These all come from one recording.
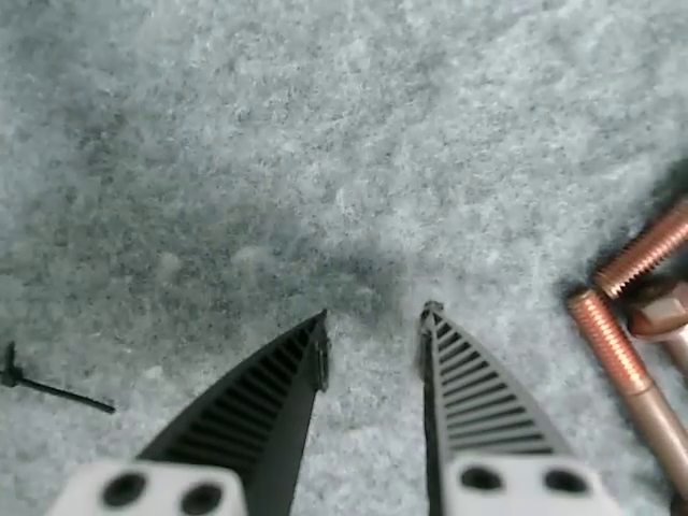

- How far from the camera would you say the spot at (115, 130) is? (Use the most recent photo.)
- 14 centimetres
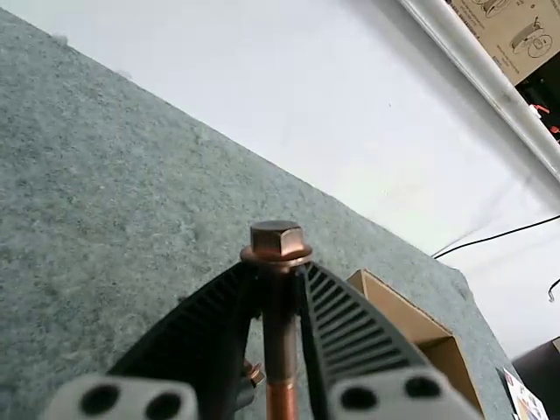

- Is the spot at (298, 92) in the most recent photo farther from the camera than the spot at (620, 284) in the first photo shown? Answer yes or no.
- yes
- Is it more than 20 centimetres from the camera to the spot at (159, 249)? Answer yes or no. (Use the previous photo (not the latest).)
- no
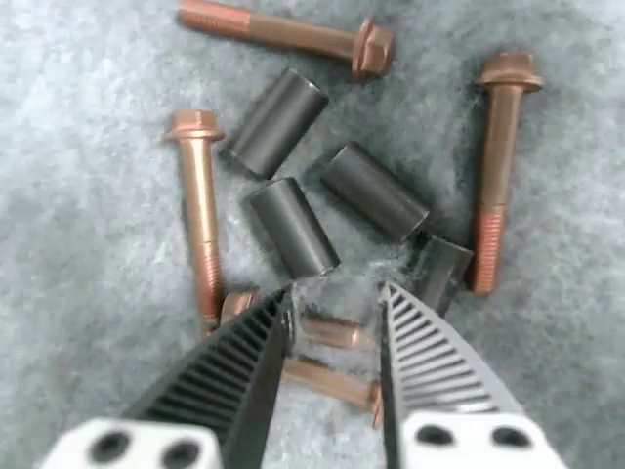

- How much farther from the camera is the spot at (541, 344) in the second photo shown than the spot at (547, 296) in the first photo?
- 96 centimetres
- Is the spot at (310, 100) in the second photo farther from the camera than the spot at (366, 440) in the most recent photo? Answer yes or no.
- yes
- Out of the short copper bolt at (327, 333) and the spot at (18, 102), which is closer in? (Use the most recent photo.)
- the short copper bolt at (327, 333)
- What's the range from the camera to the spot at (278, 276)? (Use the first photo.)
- 14 centimetres
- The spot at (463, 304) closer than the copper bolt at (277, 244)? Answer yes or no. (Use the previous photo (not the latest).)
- no
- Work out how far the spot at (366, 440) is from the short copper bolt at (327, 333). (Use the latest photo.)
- 6 centimetres
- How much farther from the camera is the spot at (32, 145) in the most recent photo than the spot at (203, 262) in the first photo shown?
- 3 centimetres
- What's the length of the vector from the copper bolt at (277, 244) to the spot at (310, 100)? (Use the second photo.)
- 40 centimetres
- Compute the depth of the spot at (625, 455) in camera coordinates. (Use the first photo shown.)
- 13 centimetres
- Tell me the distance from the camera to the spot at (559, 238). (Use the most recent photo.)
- 14 centimetres
